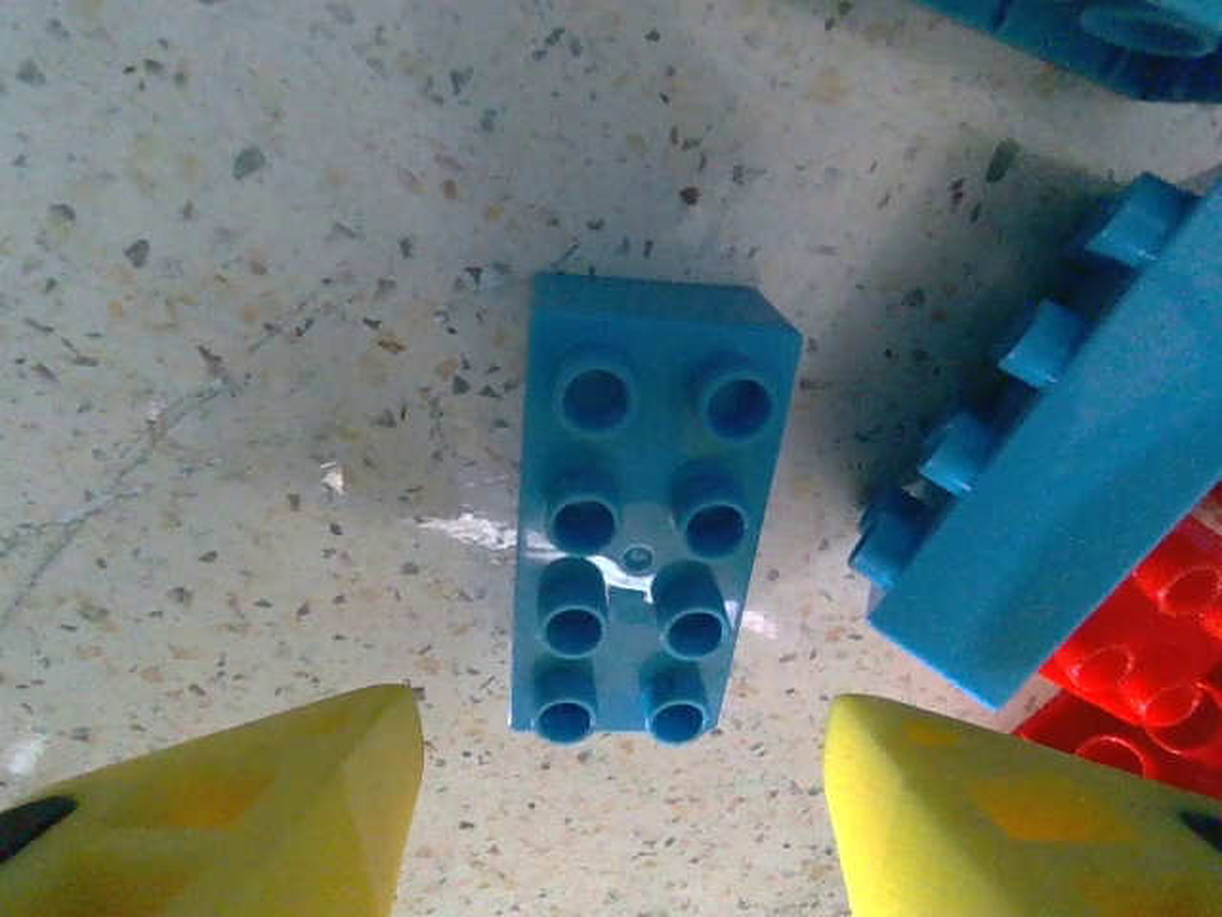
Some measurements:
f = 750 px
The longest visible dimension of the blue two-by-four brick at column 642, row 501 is 6.5 cm.
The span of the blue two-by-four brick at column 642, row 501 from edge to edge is 3.1 cm.
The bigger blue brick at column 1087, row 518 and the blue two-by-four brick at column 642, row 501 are 5.0 cm apart.
